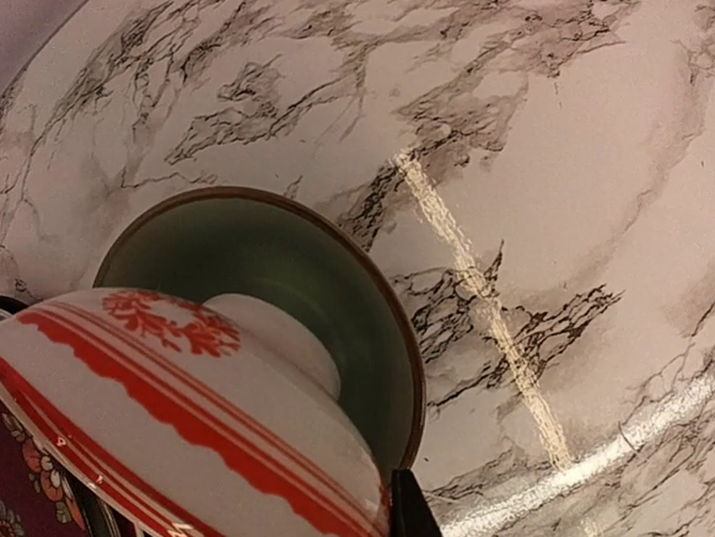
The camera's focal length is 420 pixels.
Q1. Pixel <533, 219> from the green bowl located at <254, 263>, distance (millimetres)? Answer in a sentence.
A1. The 3D distance between pixel <533, 219> and the green bowl located at <254, 263> comes to 111 mm.

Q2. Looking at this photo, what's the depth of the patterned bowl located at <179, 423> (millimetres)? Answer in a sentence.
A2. In camera coordinates, the patterned bowl located at <179, 423> has a depth of 47 mm.

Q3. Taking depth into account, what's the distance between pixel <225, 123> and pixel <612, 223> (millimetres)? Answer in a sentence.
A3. Going straight from pixel <225, 123> to pixel <612, 223> covers 181 mm.

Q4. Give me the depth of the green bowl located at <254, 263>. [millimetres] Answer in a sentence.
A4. Relative to the camera, the green bowl located at <254, 263> sits at a depth of 118 mm.

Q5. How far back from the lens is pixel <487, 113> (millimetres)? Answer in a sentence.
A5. Seen from the camera, pixel <487, 113> lies at a depth of 161 mm.

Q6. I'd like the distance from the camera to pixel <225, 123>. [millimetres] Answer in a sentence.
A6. The depth of pixel <225, 123> is 183 mm.

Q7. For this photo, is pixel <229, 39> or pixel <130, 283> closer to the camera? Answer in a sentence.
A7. Out of pixel <229, 39> and pixel <130, 283>, closest to the camera is pixel <130, 283>.

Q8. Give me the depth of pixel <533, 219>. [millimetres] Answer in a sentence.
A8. The distance from the camera to pixel <533, 219> is 159 mm.

